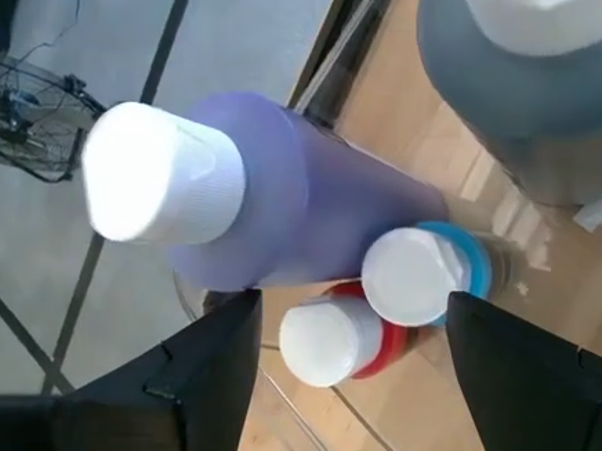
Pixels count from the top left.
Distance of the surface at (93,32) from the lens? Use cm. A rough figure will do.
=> 177 centimetres.
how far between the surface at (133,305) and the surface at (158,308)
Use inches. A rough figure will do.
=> 5 inches.
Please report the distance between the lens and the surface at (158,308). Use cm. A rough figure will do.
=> 151 centimetres.
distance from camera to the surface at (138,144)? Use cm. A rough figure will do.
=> 8 centimetres.
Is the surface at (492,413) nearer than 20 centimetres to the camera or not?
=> Yep.
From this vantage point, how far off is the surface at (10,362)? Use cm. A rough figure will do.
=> 198 centimetres.
